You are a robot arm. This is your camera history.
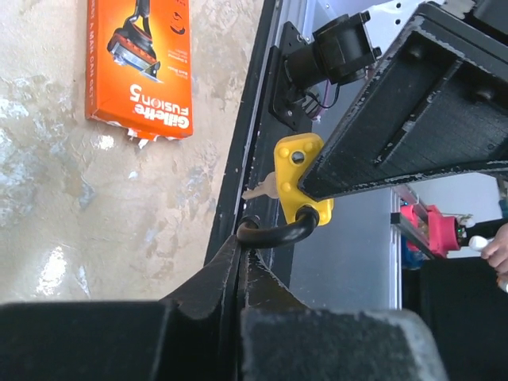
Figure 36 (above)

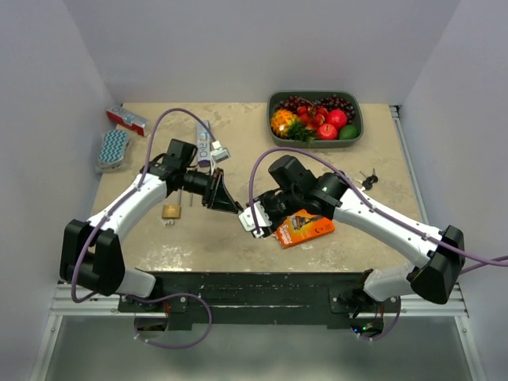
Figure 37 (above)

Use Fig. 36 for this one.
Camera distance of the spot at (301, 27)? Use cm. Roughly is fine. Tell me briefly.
Its depth is about 59 centimeters.
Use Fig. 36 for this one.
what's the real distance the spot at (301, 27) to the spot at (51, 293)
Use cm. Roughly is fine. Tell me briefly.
Close to 59 centimeters.
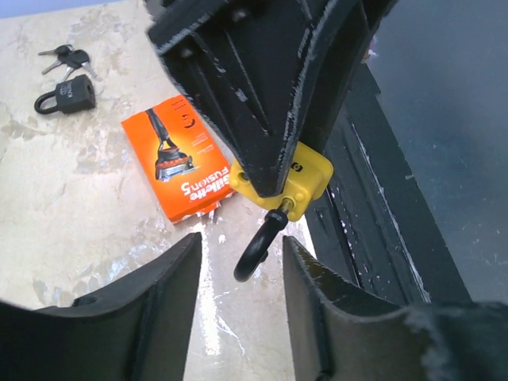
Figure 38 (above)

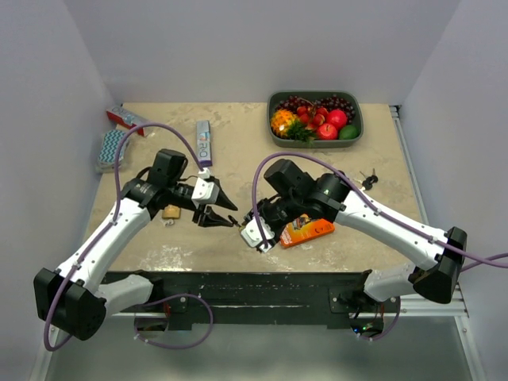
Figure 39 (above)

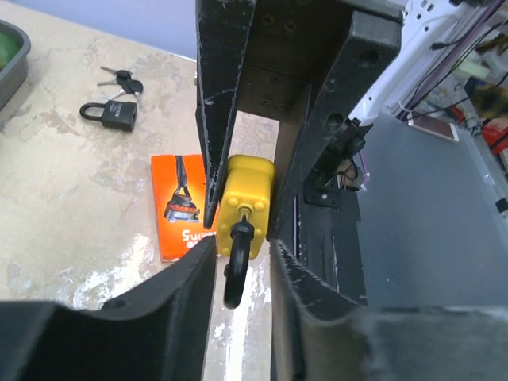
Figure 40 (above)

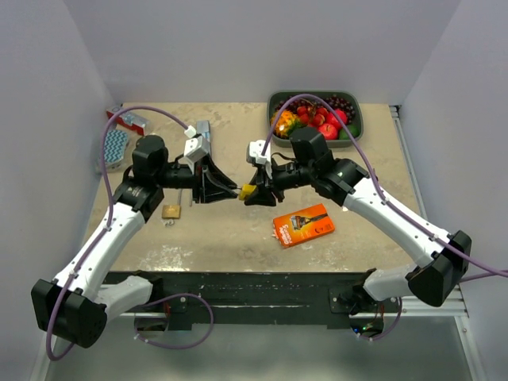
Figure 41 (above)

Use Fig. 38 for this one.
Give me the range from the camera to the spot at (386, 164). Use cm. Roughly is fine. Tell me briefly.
The depth is 41 centimeters.
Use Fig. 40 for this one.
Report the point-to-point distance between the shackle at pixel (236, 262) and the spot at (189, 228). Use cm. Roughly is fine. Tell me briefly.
roughly 33 centimeters
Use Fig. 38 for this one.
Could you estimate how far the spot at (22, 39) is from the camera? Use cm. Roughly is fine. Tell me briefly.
56 centimeters or so.
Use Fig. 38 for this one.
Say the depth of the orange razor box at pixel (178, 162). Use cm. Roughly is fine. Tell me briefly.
Depth: 40 centimeters.
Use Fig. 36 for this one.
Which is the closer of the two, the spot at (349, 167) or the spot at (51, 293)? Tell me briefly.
That's the spot at (349, 167).
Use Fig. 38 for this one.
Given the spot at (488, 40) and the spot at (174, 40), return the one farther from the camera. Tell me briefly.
The spot at (488, 40), it's more distant.
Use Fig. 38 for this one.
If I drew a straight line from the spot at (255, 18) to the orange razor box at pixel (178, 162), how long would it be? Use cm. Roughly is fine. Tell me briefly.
Approximately 32 centimeters.
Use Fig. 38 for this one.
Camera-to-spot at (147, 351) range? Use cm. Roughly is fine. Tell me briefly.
7 centimeters, roughly.
